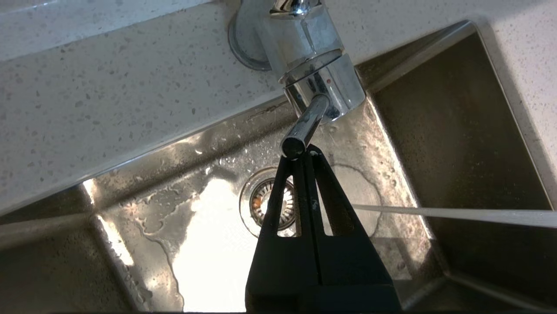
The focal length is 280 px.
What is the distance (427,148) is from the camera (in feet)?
1.47

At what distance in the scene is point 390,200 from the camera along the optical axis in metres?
0.50

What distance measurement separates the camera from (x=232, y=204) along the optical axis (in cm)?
43.3

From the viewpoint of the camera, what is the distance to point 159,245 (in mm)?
402

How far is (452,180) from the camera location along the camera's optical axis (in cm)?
42.9

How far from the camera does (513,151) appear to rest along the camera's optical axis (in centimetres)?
33.9

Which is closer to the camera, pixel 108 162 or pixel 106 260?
pixel 108 162

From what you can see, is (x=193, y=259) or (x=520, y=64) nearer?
(x=520, y=64)

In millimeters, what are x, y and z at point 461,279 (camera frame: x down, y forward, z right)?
(206, 492, 315)

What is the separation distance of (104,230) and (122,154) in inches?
9.61

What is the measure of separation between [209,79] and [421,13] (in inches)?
9.50

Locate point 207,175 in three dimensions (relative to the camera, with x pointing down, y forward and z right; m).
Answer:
(0.021, 0.426, -0.113)

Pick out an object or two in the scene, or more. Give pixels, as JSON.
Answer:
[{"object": "thin lever", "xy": [305, 126]}]

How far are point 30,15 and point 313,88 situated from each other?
20.6 cm

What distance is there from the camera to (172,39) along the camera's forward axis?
21.9 cm

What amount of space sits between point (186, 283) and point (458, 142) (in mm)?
439

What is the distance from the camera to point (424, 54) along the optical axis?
37.6 centimetres
